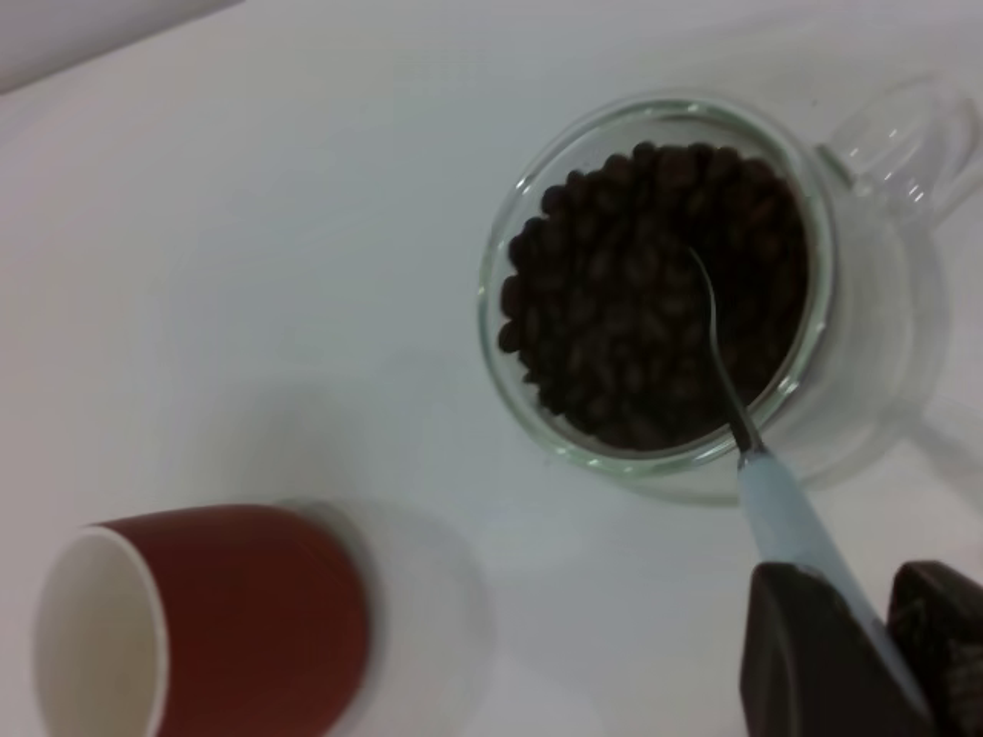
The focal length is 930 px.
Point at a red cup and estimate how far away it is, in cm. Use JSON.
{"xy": [209, 621], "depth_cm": 28.6}
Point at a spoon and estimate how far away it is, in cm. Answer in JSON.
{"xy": [790, 533], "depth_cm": 20.5}
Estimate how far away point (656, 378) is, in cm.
21.4
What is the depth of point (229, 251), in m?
0.421
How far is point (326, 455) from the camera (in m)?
0.370
